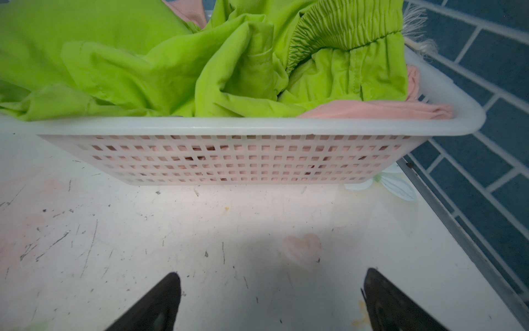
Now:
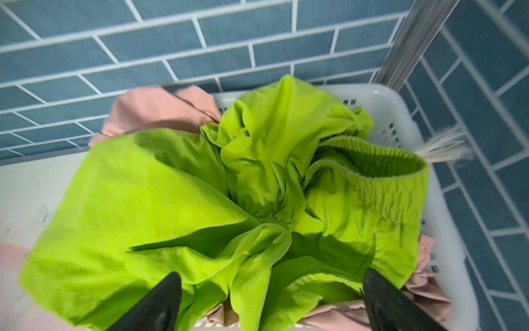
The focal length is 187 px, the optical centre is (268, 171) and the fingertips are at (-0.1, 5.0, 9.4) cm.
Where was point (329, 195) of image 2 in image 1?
[310, 76]
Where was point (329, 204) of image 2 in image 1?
[311, 84]
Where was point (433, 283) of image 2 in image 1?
[426, 102]
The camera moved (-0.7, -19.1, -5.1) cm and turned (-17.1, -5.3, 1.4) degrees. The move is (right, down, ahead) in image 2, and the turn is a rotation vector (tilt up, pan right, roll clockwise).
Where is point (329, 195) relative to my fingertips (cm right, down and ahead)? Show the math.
Same point in image 1: (310, 76)
Lens distortion: small
Without the rotation = (310, 76) rotated by (17.1, 5.3, -1.4) degrees = (338, -16)
Shift in y = -16 - 195 = -211 px
Pixels from centre = -16 - 171 = -187 px
Depth = (focal length * move down - pixels from centre * move ahead) / shift = (187 * (-19.1) - (-187) * (-5.1)) / (-211) = (-3571.7 - 953.7) / (-211) = -4525.4 / (-211) = 21.4 cm
Right of the camera ≈ 6.9 cm
Down from the camera ≈ 2.5 cm
From the fingertips = (right, down, depth) - fingertips = (6.9, 2.5, 21.4) - (-0.1, 5.0, 9.4) = (7.0, -2.5, 12.0) cm
Is that point where the fingertips would close? no
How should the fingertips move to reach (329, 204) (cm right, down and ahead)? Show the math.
Same point in image 1: (311, 84)
Lens distortion: small
Without the rotation = (311, 84) rotated by (17.1, 5.3, -1.4) degrees = (338, -4)
Shift in y = -4 - 204 = -208 px
Pixels from centre = -4 - 171 = -175 px
Depth = (focal length * move down - pixels from centre * move ahead) / shift = (187 * (-19.1) - (-175) * (-5.1)) / (-208) = (-3571.7 - 892.5) / (-208) = -4464.2 / (-208) = 21.5 cm
Right of the camera ≈ 6.9 cm
Down from the camera ≈ 3.6 cm
From the fingertips = (right, down, depth) - fingertips = (6.9, 3.6, 21.5) - (-0.1, 5.0, 9.4) = (7.0, -1.4, 12.1) cm
Is that point where the fingertips would close? no
